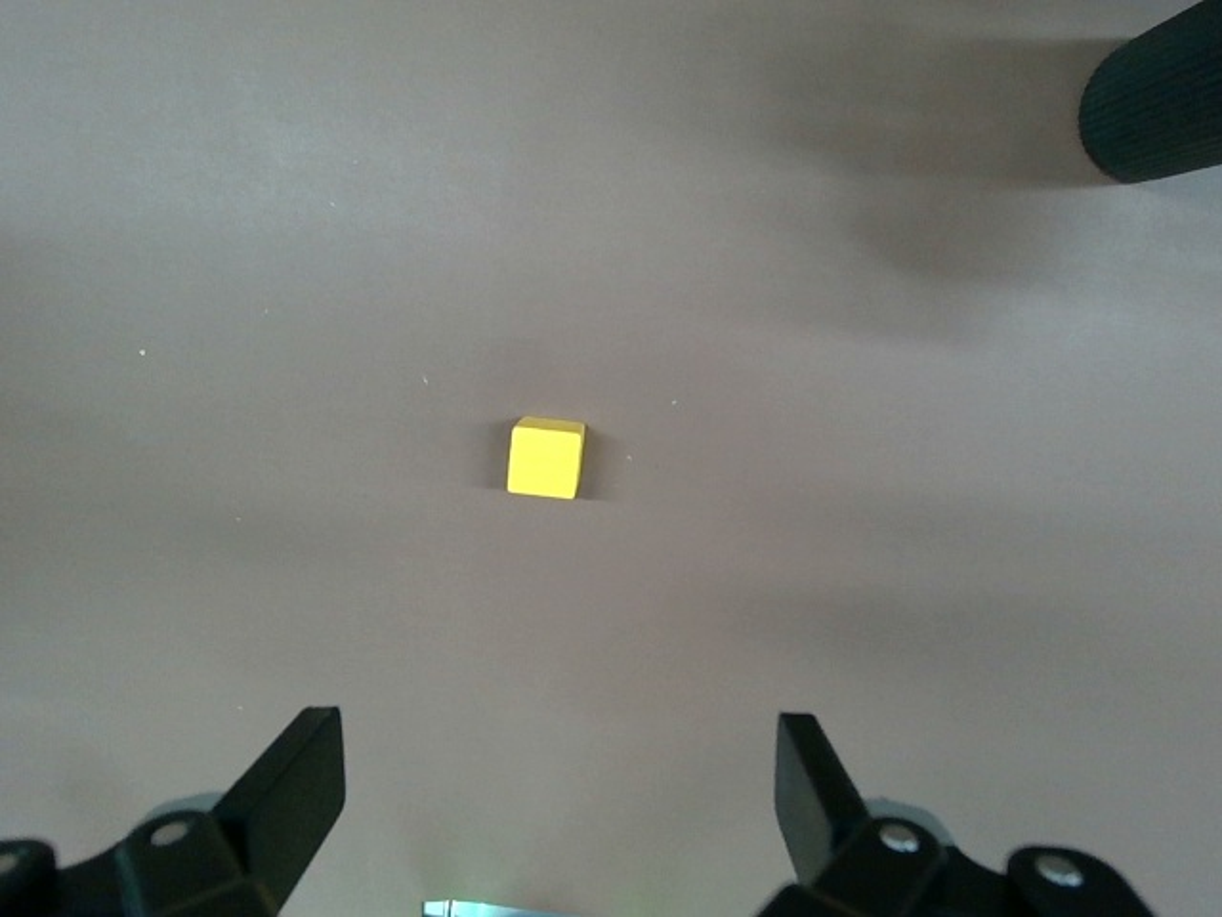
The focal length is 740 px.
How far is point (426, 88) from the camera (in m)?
0.522
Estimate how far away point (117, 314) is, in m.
0.561
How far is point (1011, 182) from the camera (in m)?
0.530
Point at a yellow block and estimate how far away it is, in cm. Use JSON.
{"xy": [545, 447], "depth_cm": 52.9}
